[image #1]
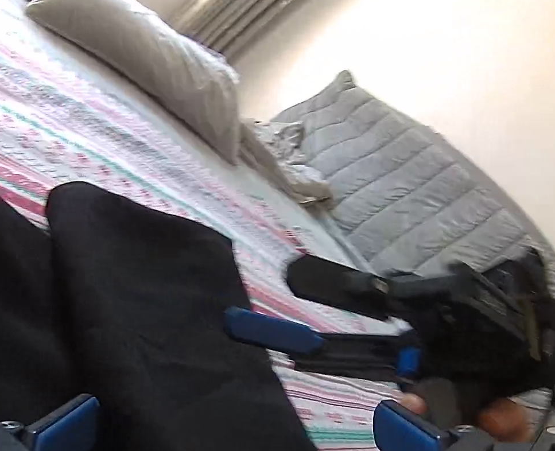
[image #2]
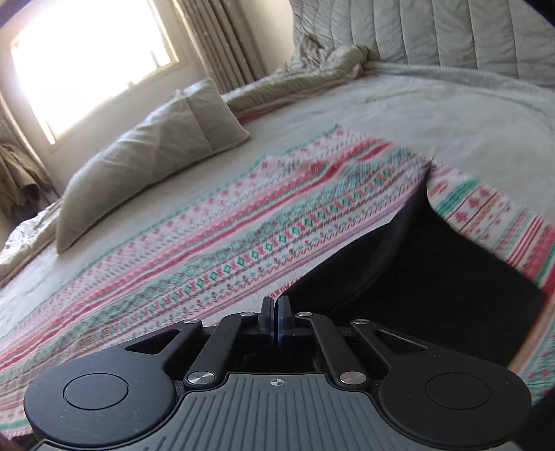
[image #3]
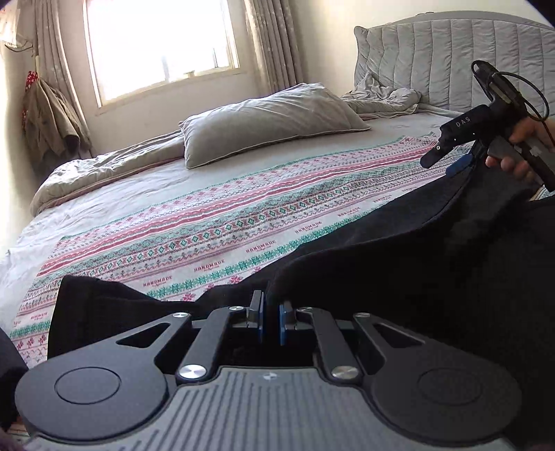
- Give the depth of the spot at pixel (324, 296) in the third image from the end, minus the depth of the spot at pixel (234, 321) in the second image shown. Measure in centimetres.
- 12 cm
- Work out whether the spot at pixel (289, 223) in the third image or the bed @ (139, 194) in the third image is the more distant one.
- The bed @ (139, 194) in the third image
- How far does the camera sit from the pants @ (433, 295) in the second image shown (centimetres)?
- Roughly 16 cm
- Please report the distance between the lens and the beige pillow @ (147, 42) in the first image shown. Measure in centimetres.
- Roughly 92 cm
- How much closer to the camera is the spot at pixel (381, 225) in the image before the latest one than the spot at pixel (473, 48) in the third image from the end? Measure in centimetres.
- 163 cm
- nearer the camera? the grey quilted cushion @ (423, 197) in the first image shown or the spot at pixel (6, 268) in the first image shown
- The spot at pixel (6, 268) in the first image shown
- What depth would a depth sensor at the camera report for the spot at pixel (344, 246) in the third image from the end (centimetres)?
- Roughly 156 cm
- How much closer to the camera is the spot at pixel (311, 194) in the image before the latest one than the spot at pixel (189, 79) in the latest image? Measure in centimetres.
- 157 cm
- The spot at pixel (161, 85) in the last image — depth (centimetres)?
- Roughly 183 cm
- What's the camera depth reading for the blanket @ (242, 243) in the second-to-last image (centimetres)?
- Roughly 30 cm
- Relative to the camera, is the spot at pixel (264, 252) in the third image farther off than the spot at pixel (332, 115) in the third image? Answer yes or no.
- No
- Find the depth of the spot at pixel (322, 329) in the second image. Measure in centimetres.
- Roughly 9 cm
